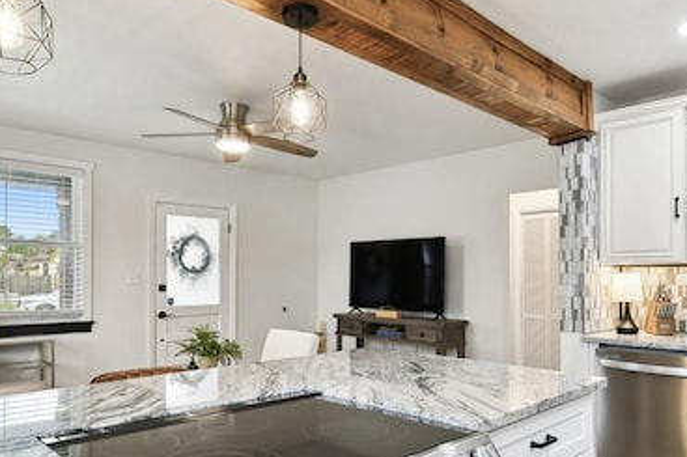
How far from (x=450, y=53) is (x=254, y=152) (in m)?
3.05

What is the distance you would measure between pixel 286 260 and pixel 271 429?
4.89 m

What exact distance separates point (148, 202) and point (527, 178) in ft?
11.5

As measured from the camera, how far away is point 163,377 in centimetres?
184

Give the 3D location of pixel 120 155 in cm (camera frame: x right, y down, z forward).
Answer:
(-208, -66, 498)

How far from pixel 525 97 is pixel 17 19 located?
2290 millimetres

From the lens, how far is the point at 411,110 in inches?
154

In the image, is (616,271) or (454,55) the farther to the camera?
(616,271)

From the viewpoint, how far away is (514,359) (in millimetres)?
4259

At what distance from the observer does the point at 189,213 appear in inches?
213

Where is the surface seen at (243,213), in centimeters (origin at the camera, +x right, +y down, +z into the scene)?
(-110, -14, 585)

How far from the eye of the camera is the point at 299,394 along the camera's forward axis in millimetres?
1691

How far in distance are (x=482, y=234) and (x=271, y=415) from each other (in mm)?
3783

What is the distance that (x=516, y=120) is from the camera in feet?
10.2

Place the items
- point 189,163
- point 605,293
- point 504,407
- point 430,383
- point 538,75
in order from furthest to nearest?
point 189,163 > point 605,293 > point 538,75 > point 430,383 > point 504,407

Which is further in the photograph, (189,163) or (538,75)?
(189,163)

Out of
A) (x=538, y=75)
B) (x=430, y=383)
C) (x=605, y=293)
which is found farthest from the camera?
(x=605, y=293)

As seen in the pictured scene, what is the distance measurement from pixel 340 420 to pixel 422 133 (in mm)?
3399

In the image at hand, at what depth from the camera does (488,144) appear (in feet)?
15.9

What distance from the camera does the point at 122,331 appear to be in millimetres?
4826

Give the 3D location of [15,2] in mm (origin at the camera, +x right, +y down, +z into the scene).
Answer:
(-858, -584, 1433)

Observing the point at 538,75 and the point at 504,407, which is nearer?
the point at 504,407

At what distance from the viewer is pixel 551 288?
4097mm
